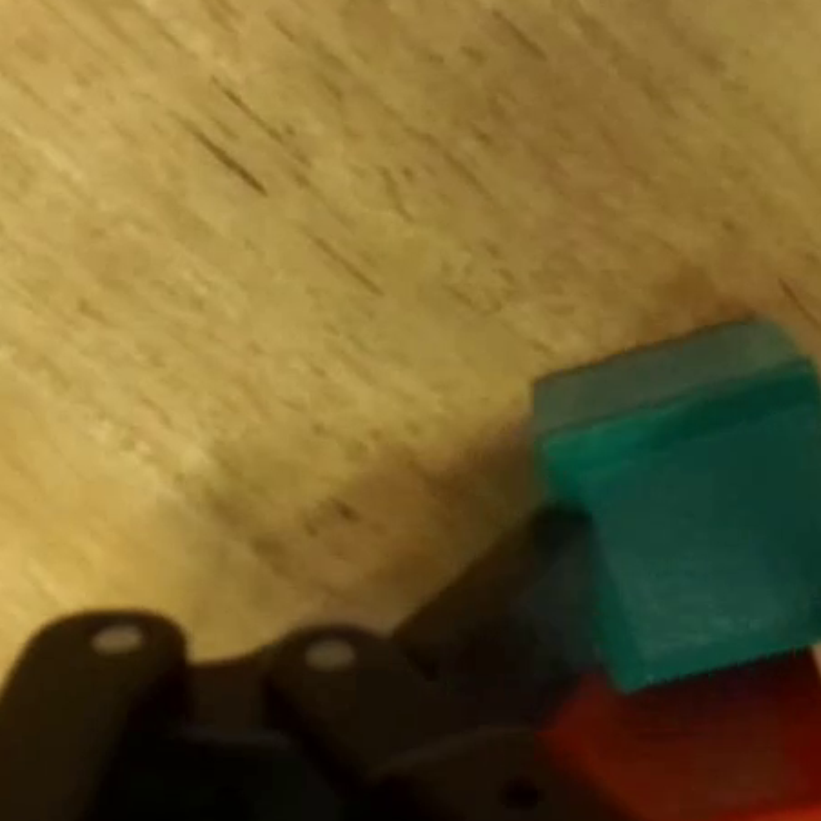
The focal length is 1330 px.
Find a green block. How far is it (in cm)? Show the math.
Position in the image: (712, 518)
Edges: (655, 344), (748, 662)
Size in pixels = √((748 - 655)² + (662 - 344)²) = 331 px
True size ≈ 4.2 cm
Depth = focal length × true size / size in pixels = 1330 × 4.2 / 331 = 16.9 cm
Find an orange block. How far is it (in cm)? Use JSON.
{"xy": [738, 749], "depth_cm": 15.9}
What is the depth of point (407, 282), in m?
0.175
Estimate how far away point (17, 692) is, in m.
0.111
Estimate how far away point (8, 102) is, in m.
0.167
